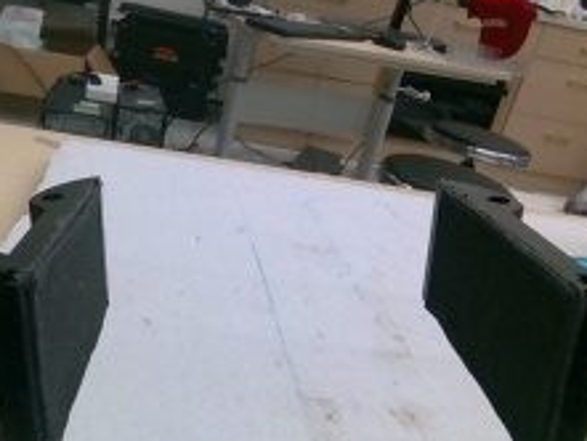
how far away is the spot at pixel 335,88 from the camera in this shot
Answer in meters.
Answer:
It's 2.702 m away.
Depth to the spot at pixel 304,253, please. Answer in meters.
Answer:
The camera is 0.364 m from the spot at pixel 304,253.
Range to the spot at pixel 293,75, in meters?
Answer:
Looks like 2.623 m.
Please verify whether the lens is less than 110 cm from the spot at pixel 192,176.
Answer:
Yes
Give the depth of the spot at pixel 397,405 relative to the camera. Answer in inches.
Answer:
10.0 in.
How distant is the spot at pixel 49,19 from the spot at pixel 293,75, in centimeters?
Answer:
Straight line: 132.9 cm.
